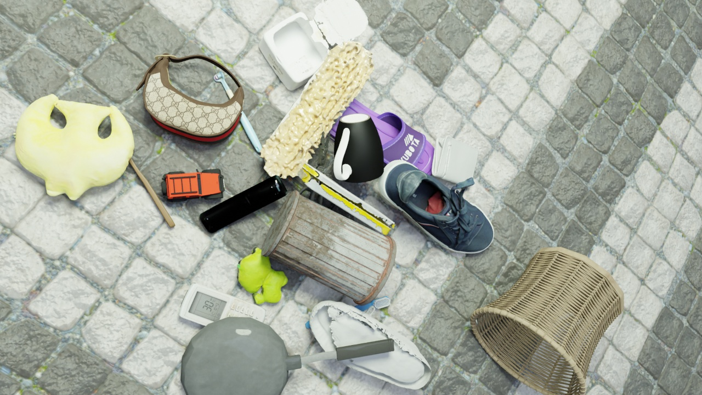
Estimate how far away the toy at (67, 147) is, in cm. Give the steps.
Edges: (15, 147), (134, 147)
Physical span across the view ≈ 18.2 cm
Apparent span = 134 − 15 = 119 px
Focal length ≈ 500 px
Distance = focal length × physical span ÷ apparent span = 500 × 18.2 ÷ 119 = 76.5 cm
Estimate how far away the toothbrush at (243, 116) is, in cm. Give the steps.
Edges: (216, 73), (260, 152)
Physical span across the view ≈ 15.7 cm
Apparent span = √((260 − 216)² + (152 − 73)²) = 90 px
Distance = focal length × physical span ÷ apparent span = 500 × 15.7 ÷ 90 = 87.2 cm
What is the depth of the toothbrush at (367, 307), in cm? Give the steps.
Edges: (304, 325), (390, 300)
Physical span across the view ≈ 16.4 cm
Apparent span = √((390 − 304)² + (325 − 300)²) = 90 px
Distance = focal length × physical span ÷ apparent span = 500 × 16.4 ÷ 90 = 91.1 cm
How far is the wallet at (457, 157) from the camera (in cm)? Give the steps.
Edges: (433, 155), (476, 165)
Physical span across the view ≈ 8.6 cm
Apparent span = √((476 − 433)² + (165 − 155)²) = 44 px
Distance = focal length × physical span ÷ apparent span = 500 × 8.6 ÷ 44 = 97.7 cm
